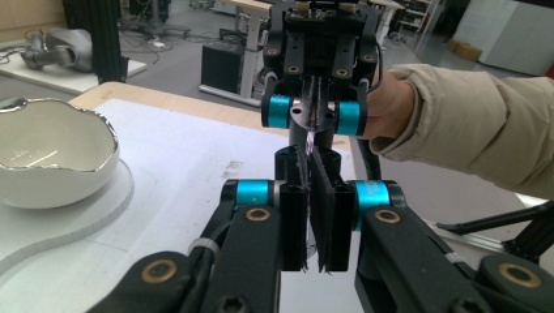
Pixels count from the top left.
Where along the depth axis is pixel (336, 51), counting from the camera? Use inches. Return JSON. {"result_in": 6.8}
Find which of pixel (197, 202) and pixel (357, 38) lies farther from the camera. Return JSON. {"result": "pixel (197, 202)"}
What's the distance to pixel (175, 59) from the camera position? Use inches. Return JSON. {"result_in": 109.3}
How far does the camera sit from pixel (386, 145)? Use inches. Return JSON. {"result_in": 11.4}
